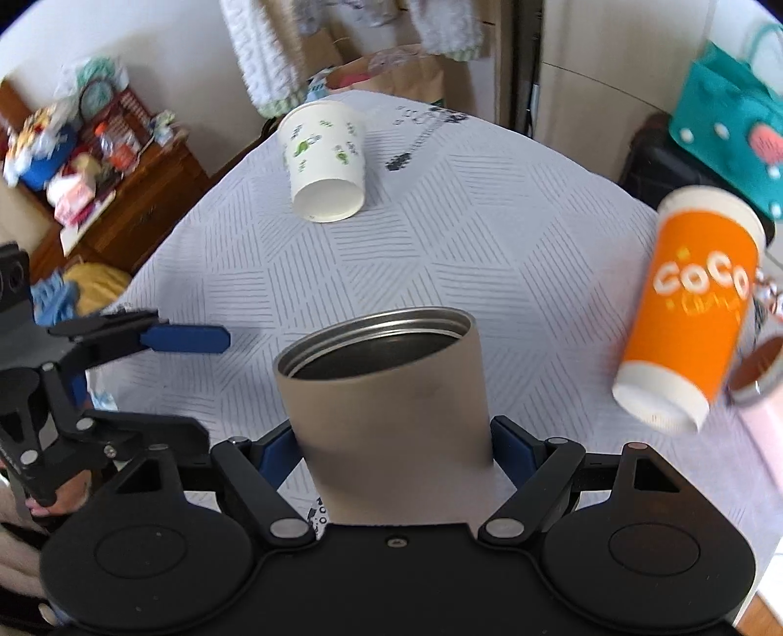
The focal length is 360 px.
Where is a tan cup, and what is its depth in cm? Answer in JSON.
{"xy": [386, 392], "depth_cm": 9.5}
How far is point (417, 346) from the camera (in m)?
0.140
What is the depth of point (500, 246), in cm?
23.8
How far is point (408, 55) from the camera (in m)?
0.749
